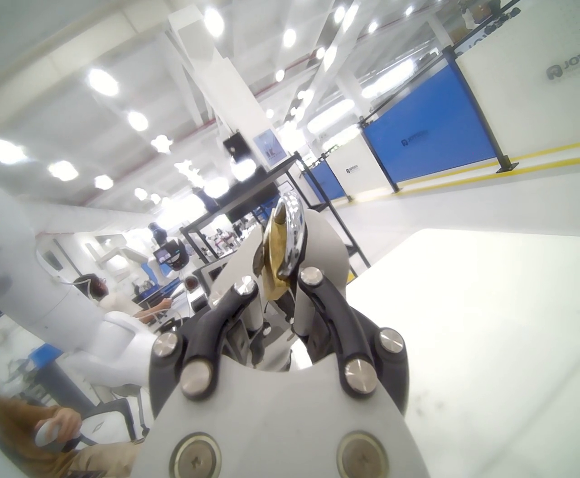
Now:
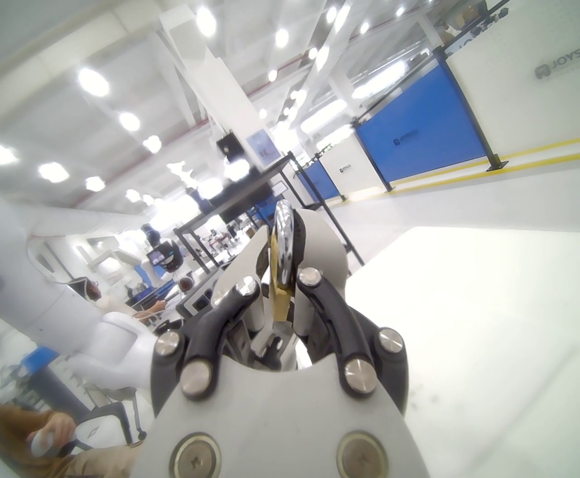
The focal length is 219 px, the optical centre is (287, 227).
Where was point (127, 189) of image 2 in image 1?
[135, 188]
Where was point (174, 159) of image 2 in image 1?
[181, 158]
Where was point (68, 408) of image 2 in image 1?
[74, 403]
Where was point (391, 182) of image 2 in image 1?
[398, 183]
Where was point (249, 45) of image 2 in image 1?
[257, 45]
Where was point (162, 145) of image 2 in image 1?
[170, 144]
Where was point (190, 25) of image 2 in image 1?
[199, 25]
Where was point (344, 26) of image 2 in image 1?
[352, 25]
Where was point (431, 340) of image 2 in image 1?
[437, 345]
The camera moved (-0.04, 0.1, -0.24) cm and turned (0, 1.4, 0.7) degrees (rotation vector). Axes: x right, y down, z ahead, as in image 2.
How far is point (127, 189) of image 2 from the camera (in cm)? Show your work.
In image 1: (135, 188)
Lens distortion: small
Without the rotation = (135, 188) rotated by (0, -1.4, -0.7) degrees = (126, 189)
Disparity in x = 126 - 127 = -1 px, too small to triangulate
Estimated depth ≈ 563.7 cm
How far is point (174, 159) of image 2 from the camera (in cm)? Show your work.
In image 1: (181, 158)
Lens distortion: small
Without the rotation = (181, 158) rotated by (0, -1.4, -0.7) degrees = (173, 158)
Disparity in x = 173 - 174 = -1 px, too small to triangulate
Estimated depth ≈ 557.5 cm
